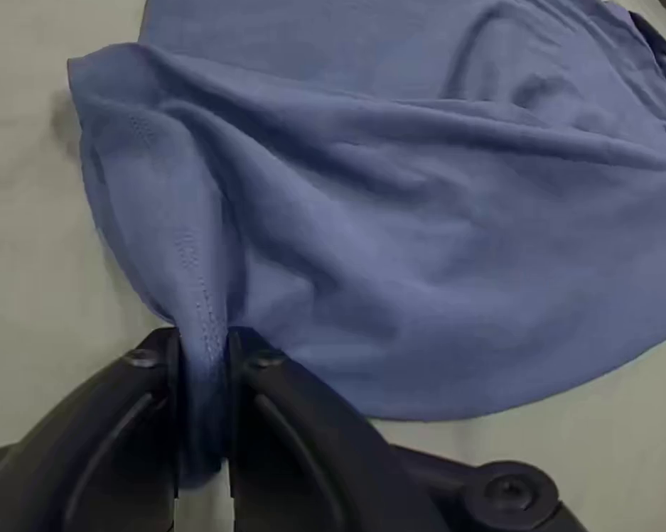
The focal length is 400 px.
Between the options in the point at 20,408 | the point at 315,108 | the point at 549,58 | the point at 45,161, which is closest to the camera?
the point at 20,408

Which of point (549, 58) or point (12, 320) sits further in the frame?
point (549, 58)

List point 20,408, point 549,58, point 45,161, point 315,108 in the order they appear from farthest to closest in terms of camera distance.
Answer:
1. point 549,58
2. point 315,108
3. point 45,161
4. point 20,408

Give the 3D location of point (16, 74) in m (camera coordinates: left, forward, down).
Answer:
(0.134, 0.121, -0.078)

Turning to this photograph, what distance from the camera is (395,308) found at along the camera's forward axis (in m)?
0.154

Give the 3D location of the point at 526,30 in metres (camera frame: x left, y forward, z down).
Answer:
(-0.162, 0.260, -0.162)

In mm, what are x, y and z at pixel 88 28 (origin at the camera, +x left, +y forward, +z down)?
(112, 141, -111)

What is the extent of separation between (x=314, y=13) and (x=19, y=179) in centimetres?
17.2

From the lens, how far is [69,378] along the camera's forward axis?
104 millimetres

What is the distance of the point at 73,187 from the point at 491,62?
0.246 meters

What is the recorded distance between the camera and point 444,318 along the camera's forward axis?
6.41 inches

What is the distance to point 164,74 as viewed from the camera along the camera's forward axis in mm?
135

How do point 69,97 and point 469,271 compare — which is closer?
point 69,97

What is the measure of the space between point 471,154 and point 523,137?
0.036 meters

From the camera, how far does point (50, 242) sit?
11.1cm

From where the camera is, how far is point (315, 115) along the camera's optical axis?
0.157 meters

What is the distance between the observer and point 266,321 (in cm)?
14.0

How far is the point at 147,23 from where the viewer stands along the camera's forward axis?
0.155 m

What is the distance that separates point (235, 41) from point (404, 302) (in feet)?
0.465

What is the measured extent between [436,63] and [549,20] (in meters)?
0.180

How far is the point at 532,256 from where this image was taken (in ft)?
0.650

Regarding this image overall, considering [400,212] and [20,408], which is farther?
[400,212]

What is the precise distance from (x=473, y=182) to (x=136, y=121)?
5.92 inches
